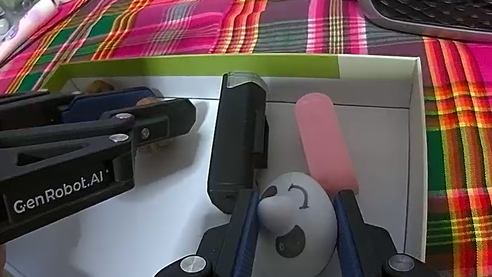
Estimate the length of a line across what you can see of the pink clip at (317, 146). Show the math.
Real size: about 1.7 cm
Endpoints: (303, 151), (344, 138)
Size in pixels = sqrt((344 - 303)^2 + (151 - 138)^2) = 43 px
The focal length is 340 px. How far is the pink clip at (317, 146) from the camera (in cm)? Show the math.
Depth = focal length * real size / size in pixels = 340 * 1.7 / 43 = 13.4 cm
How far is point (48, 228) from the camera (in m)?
0.156
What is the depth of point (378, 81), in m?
0.157
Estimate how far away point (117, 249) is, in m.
0.143
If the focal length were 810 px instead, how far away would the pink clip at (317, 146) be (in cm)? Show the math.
Depth = focal length * real size / size in pixels = 810 * 1.7 / 43 = 32.0 cm
